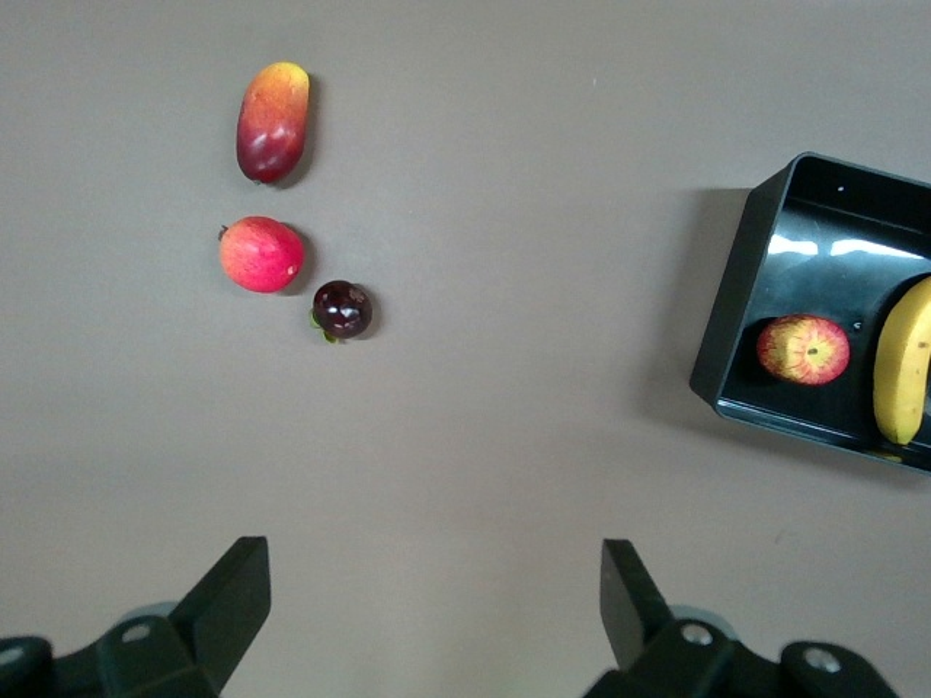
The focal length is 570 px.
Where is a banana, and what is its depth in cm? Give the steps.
Location: (901, 365)
Opposite edges: (901, 295), (901, 445)
Size in pixels = 445 - 295 = 150 px
True size ≈ 15.2 cm
Distance = focal length × true size / size in pixels = 570 × 15.2 / 150 = 57.8 cm
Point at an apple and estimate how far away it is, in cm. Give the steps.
Location: (803, 349)
Opposite edges: (803, 314), (803, 384)
Size in pixels = 384 - 314 = 70 px
True size ≈ 6.7 cm
Distance = focal length × true size / size in pixels = 570 × 6.7 / 70 = 54.6 cm
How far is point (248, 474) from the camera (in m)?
0.642
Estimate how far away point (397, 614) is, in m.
0.649
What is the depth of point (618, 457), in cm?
61.7
